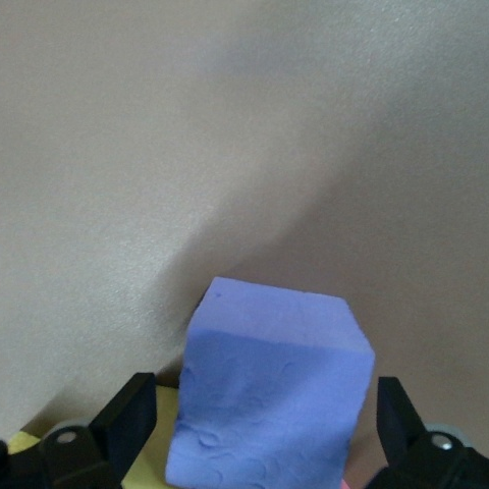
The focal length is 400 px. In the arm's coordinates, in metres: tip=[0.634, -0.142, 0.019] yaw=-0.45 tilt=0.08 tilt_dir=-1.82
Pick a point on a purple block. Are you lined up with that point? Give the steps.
Purple block: at (268, 402)
Where the gripper would land: (266, 398)
Gap right in the image ≈ 0.003 m
Gap up in the image ≈ 0.018 m
Image right, in the arm's axes = (cos(yaw), sin(yaw)) = (cos(-0.45), sin(-0.45)) = (0.900, -0.435)
Image up, in the arm's axes = (-sin(yaw), cos(yaw)) = (0.435, 0.900)
Move = gap right × image right + gap up × image up = 0.003 × (0.900, -0.435) + 0.018 × (0.435, 0.900) = (0.011, 0.015) m
New position = tip + move = (0.634, -0.142) + (0.011, 0.015) = (0.645, -0.127) m
Distance to move = √(0.011² + 0.015²) = 0.019 m
Lined up (within 0.02 m)? 0.019 < 0.02, so yes
